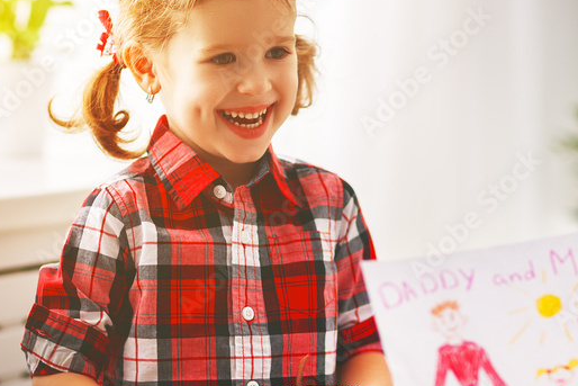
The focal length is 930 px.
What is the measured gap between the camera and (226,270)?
3.21 ft

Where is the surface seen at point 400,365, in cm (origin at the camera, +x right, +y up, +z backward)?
(12, -18, -98)

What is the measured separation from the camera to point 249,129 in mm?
970

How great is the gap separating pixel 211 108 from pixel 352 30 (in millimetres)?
556

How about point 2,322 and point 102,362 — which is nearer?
point 102,362

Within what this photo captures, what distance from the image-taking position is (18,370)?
52.9 inches

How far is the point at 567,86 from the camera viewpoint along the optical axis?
5.56 feet

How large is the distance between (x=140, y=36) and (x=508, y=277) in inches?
18.4

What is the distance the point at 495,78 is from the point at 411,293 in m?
0.71

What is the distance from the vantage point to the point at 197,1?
37.2 inches

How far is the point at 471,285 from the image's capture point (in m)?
1.00

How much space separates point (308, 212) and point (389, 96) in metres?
0.50

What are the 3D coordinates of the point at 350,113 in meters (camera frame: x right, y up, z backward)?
(0.10, 0.12, -1.47)

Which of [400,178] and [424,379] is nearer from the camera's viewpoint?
[424,379]

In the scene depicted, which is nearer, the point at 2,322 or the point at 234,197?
the point at 234,197

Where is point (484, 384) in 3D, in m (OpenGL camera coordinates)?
(0.21, -0.21, -0.99)

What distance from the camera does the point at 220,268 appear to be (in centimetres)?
98

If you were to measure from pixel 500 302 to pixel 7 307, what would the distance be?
2.29 feet

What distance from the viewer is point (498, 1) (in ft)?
5.21

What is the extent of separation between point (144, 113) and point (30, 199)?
0.64ft

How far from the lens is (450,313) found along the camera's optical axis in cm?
99
